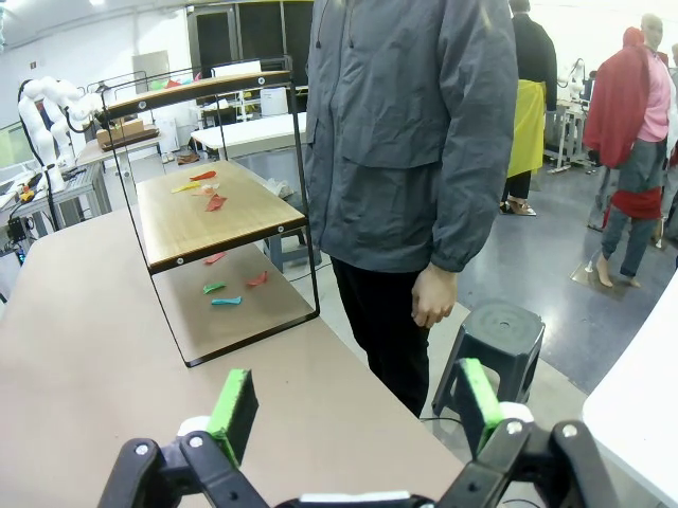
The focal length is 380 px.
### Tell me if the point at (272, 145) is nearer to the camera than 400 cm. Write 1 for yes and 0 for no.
1

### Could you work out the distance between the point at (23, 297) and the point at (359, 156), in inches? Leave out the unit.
30.9

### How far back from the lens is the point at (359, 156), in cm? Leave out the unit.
61.2

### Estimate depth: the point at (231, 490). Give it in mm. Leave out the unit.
77

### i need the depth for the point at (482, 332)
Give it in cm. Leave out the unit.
113.8

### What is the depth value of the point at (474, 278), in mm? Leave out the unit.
2059

